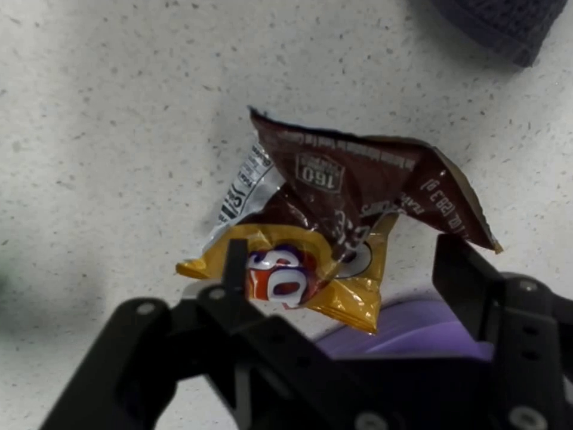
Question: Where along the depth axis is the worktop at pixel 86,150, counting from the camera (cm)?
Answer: Approx. 17.3 cm

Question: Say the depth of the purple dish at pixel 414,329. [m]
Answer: Approx. 0.245 m

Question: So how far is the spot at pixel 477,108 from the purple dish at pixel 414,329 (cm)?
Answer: Approx. 12.0 cm

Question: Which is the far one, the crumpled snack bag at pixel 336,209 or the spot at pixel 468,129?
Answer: The spot at pixel 468,129

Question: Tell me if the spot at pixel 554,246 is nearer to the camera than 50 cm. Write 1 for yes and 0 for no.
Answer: 1

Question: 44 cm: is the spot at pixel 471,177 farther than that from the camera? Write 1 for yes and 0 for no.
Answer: 0

